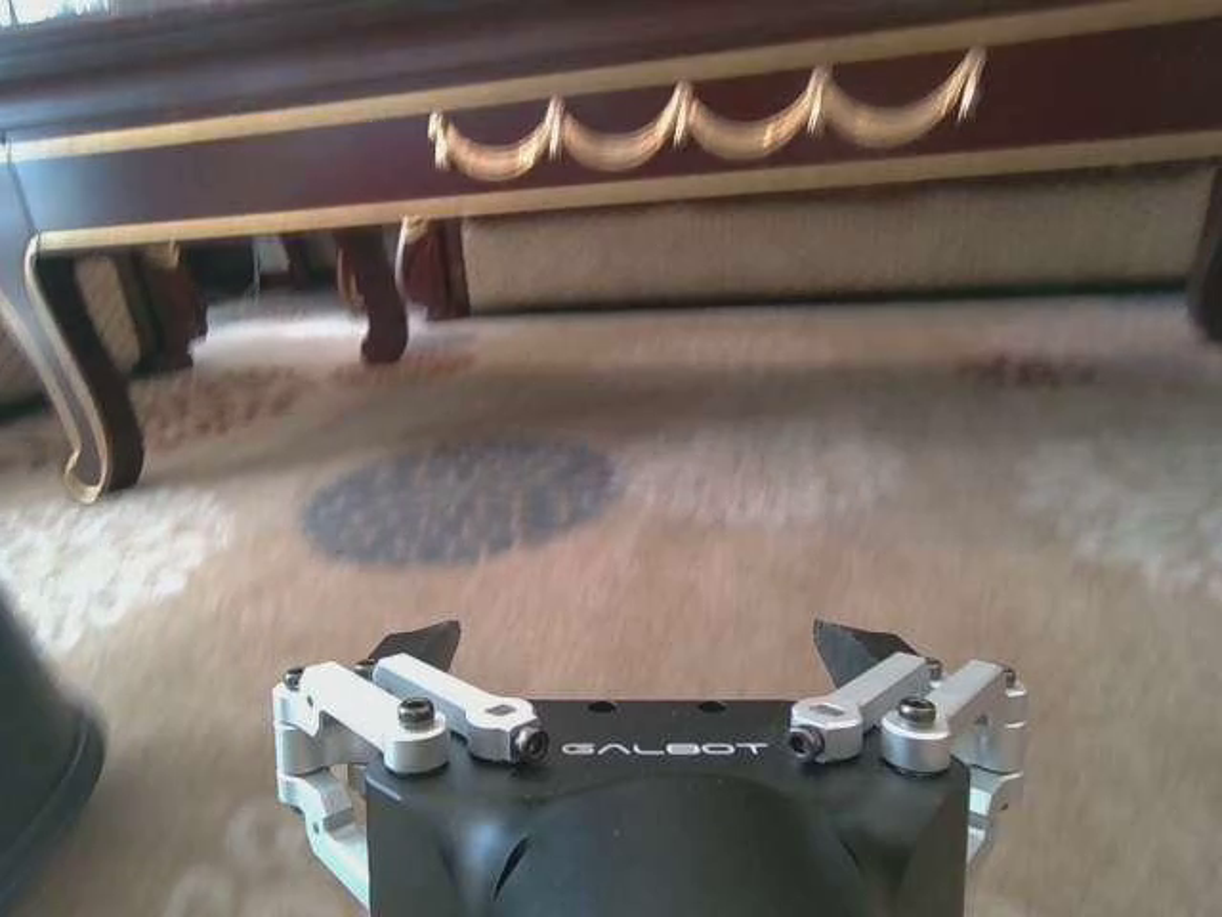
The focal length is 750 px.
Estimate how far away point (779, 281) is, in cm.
174.5
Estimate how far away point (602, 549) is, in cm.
70.3
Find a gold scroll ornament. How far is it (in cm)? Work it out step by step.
Position in the image: (825, 106)
Edges: (437, 155), (977, 92)
Span in pixels = sqrt((977 - 437)^2 + (155 - 92)^2) = 544 px
Physical span ≈ 45.1 cm
Depth = focal length * physical span / span in pixels = 750 * 45.1 / 544 = 62.2 cm
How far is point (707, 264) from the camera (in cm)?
177.5
